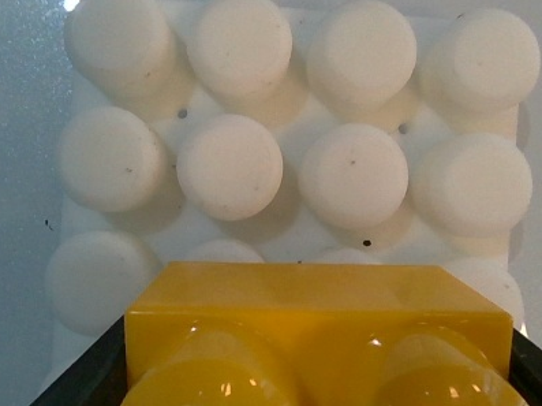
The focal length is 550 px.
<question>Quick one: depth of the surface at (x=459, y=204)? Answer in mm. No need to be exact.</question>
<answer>133 millimeters</answer>
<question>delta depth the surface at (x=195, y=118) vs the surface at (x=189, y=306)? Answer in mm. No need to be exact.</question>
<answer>60 millimeters</answer>
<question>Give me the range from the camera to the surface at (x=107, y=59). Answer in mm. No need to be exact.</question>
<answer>134 millimeters</answer>
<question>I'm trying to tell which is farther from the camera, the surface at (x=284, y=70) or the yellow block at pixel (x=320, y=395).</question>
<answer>the surface at (x=284, y=70)</answer>
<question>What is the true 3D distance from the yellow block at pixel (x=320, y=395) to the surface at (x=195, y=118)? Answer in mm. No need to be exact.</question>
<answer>85 millimeters</answer>
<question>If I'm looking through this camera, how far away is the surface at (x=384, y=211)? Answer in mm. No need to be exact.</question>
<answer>132 millimeters</answer>
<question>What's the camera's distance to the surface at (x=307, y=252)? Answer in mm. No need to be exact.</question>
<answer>143 millimeters</answer>
